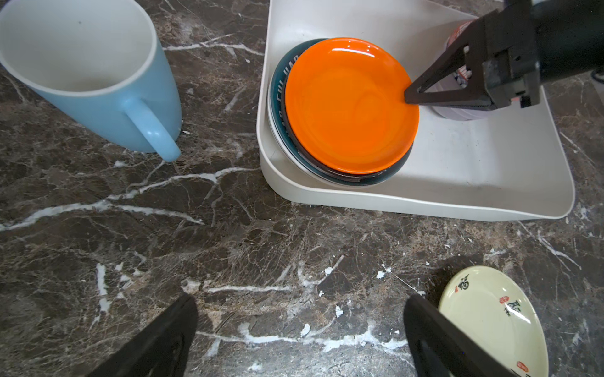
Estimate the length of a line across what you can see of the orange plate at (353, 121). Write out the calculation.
True size ≈ 15.2 cm
Edge pixels: (331, 39), (371, 172)
Size in pixels = sqrt((371 - 331)^2 + (172 - 39)^2) = 139 px
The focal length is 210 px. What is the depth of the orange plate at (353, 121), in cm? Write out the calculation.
Depth = focal length * true size / size in pixels = 210 * 15.2 / 139 = 23.0 cm
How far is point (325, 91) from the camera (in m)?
0.240
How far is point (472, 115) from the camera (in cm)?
27.6
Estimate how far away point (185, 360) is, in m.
0.086
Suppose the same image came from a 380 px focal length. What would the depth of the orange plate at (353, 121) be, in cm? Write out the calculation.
Depth = focal length * true size / size in pixels = 380 * 15.2 / 139 = 41.6 cm
